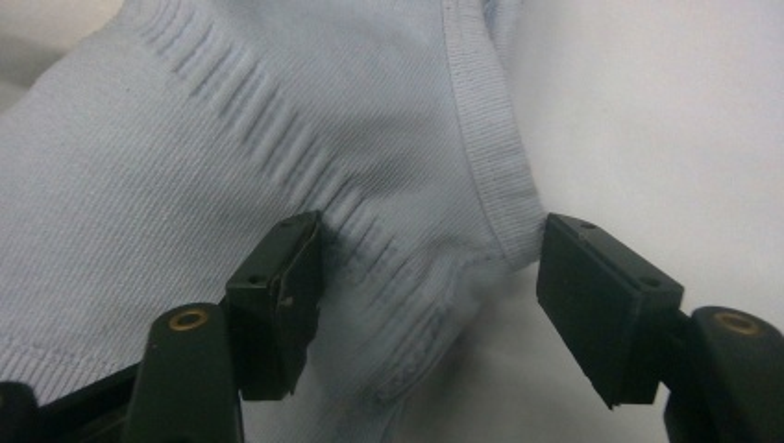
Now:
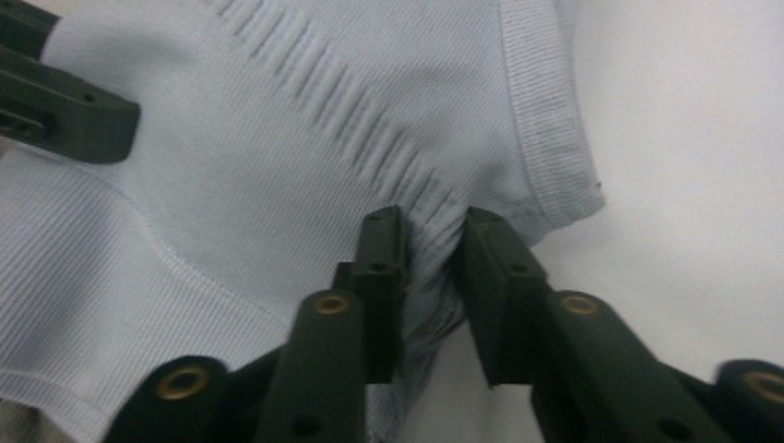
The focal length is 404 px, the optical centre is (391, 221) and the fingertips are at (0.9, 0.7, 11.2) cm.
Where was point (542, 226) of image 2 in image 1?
[503, 269]
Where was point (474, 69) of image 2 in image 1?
[427, 117]
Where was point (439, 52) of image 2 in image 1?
[392, 101]
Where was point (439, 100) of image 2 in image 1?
[391, 148]
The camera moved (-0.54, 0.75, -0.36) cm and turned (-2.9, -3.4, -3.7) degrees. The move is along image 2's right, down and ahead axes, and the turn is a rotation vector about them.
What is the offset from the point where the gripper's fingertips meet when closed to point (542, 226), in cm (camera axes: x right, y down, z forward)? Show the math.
In image 1: (503, 269)
Lens distortion: small
With the camera's turn undone = (503, 269) rotated by (2.9, 3.4, 3.7) degrees = (526, 257)
Shift in y = 257 − 226 = 31 px
Pixels from centre = 257 − 221 = 36 px
Depth = (focal length × move down − pixels from centre × move ahead) / shift = (404 × 0.75 − 36 × (-0.36)) / 31 = (303 − (-12.96)) / 31 = 315.96 / 31 = 10.2 cm
Right of the camera = (x − centre x) × depth / focal length = (542 − 391) × 10.2 / 404 = 3.8 cm
Down from the camera = (y − centre y) × depth / focal length = (226 − 221) × 10.2 / 404 = 0.1 cm
Offset = (right, down, depth) − fingertips = (3.8, 0.1, 10.2) − (0.9, 0.7, 11.2) = (2.9, -0.6, -1.0) cm
Would closing now pinch that exact spot? maybe
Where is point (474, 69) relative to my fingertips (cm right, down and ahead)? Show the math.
In image 1: (427, 117)
Lens distortion: small
With the camera's turn undone = (427, 117) rotated by (2.9, 3.4, 3.7) degrees = (459, 97)
Shift in y = 97 − 69 = 28 px
Pixels from centre = 97 − 221 = -124 px
Depth = (focal length × move down − pixels from centre × move ahead) / shift = (404 × 0.75 − (-124) × (-0.36)) / 28 = (303 − 44.64) / 28 = 258.36 / 28 = 9.2 cm
Right of the camera = (x − centre x) × depth / focal length = (474 − 391) × 9.2 / 404 = 1.9 cm
Down from the camera = (y − centre y) × depth / focal length = (69 − 221) × 9.2 / 404 = -3.5 cm
Offset = (right, down, depth) − fingertips = (1.9, -3.5, 9.2) − (0.9, 0.7, 11.2) = (1.0, -4.2, -2.0) cm
Would closing now pinch that exact spot? no
